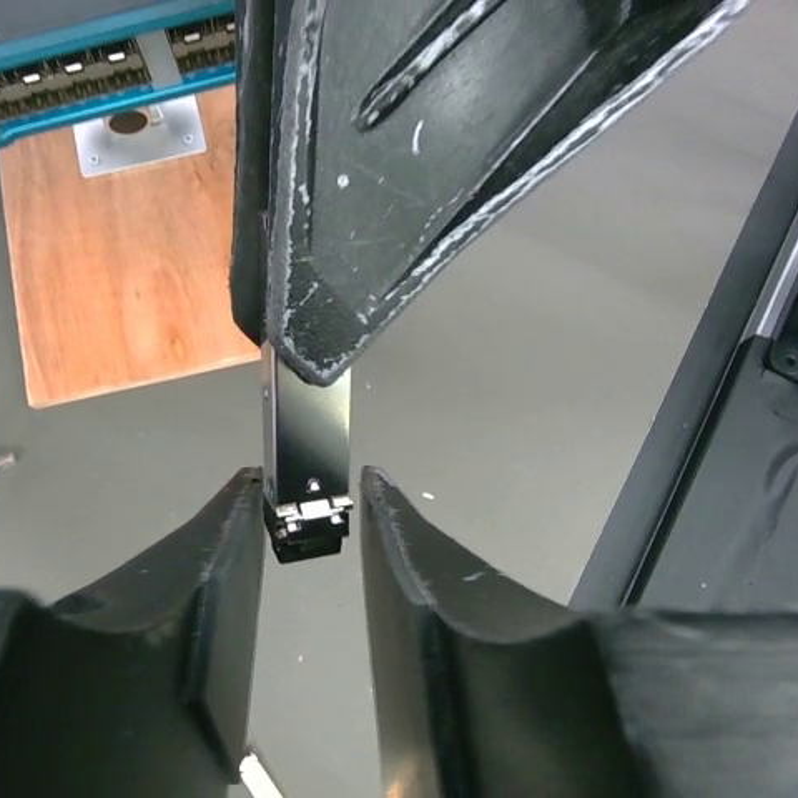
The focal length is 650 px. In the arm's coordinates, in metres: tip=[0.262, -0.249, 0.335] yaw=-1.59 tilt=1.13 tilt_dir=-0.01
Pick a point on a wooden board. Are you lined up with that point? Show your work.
Wooden board: at (118, 256)
Where the gripper would land if lowered vertically: (310, 483)
Gap right in the picture ≈ -0.156 m
Gap up in the picture ≈ 0.212 m
Picture right, in the arm's axes = (cos(yaw), sin(yaw)) = (cos(-1.59), sin(-1.59)) = (-0.019, -1.000)
Picture up, in the arm's axes = (-sin(yaw), cos(yaw)) = (1.000, -0.019)
Move = gap right × picture right + gap up × picture up = -0.156 × (-0.019, -1.000) + 0.212 × (1.000, -0.019) = (0.215, 0.152) m
New position = tip + move = (0.262, -0.249) + (0.215, 0.152) = (0.477, -0.097) m
Length of the move = √(0.215² + 0.152²) = 0.263 m
Lined up (within 0.02 m)? 0.263 ≥ 0.02, so no
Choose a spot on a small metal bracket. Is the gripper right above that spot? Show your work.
Small metal bracket: at (170, 133)
Where the gripper would land if lowered vertically: (310, 483)
Gap right in the picture ≈ -0.121 m
Gap up in the picture ≈ 0.315 m
Picture right, in the arm's axes = (cos(yaw), sin(yaw)) = (cos(-1.59), sin(-1.59)) = (-0.019, -1.000)
Picture up, in the arm's axes = (-sin(yaw), cos(yaw)) = (1.000, -0.019)
Move = gap right × picture right + gap up × picture up = -0.121 × (-0.019, -1.000) + 0.315 × (1.000, -0.019) = (0.317, 0.115) m
New position = tip + move = (0.262, -0.249) + (0.317, 0.115) = (0.579, -0.134) m
Length of the move = √(0.317² + 0.115²) = 0.337 m
Lined up (within 0.02 m)? 0.337 ≥ 0.02, so no
